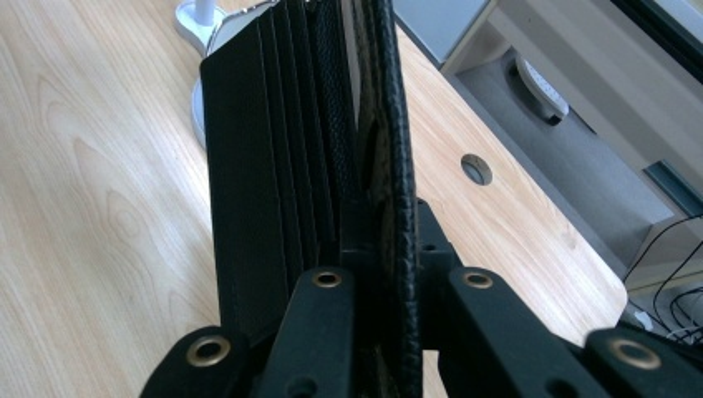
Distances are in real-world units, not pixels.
### How far do you reckon the spot at pixel column 426, row 224 is from the spot at pixel column 698, row 252?
158.3cm.

### Find the depth of the spot at pixel column 634, row 284.
127.4cm.

### Distance between the spot at pixel column 40, row 80 and the spot at pixel column 305, row 320 please
38.0cm.

### please estimate depth for the spot at pixel column 105, row 299
25.0cm.

